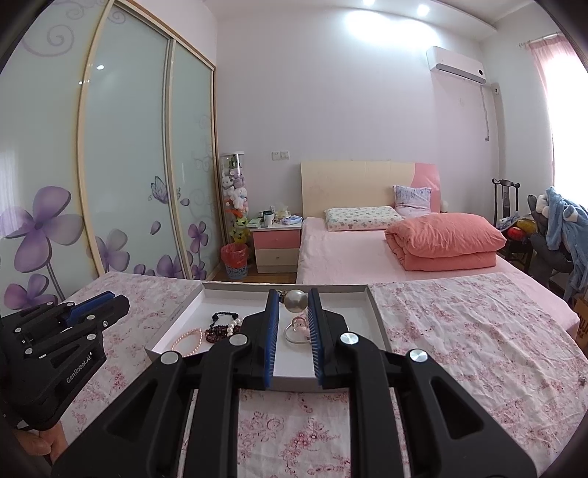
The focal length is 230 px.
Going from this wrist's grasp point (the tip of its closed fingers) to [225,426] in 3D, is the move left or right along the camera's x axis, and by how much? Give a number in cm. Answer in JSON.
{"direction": "left", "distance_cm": 1.8}

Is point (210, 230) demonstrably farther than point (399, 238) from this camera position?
Yes

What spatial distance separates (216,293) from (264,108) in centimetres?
216.7

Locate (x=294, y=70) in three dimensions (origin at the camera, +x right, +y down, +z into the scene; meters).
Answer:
(0.015, -1.741, 1.886)

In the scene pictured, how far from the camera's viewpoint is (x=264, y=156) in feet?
7.17

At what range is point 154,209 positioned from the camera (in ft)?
4.27

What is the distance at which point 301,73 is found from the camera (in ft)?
6.20

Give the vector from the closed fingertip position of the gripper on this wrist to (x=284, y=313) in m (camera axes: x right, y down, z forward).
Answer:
(-0.016, 0.093, 0.247)

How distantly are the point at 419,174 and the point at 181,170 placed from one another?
7.335 feet

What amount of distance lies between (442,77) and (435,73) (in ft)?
0.33

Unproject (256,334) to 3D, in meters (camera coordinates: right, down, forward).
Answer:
(-0.014, 0.036, 0.080)

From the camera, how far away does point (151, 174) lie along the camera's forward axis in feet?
4.11

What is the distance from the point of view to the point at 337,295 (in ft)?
1.30

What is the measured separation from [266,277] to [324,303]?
1717 millimetres

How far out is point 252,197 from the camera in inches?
91.08

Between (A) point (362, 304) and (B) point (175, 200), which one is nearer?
(A) point (362, 304)

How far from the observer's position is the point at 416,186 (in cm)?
203.5

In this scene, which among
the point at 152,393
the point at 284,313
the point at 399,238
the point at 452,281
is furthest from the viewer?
the point at 399,238

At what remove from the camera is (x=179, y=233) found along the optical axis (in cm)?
155.9

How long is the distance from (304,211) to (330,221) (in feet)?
1.43

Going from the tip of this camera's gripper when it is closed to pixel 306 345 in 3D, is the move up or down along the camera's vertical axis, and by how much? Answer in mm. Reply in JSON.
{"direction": "down", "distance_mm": 116}

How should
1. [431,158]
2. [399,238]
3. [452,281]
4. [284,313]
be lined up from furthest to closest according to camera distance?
[431,158], [399,238], [452,281], [284,313]

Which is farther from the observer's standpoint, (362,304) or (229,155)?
(229,155)

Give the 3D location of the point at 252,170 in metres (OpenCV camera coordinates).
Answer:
(-0.419, -0.700, 2.235)

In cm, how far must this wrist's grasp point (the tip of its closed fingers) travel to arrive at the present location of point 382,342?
20.9

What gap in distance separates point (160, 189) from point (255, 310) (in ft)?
4.50

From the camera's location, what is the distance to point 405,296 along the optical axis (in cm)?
39.3
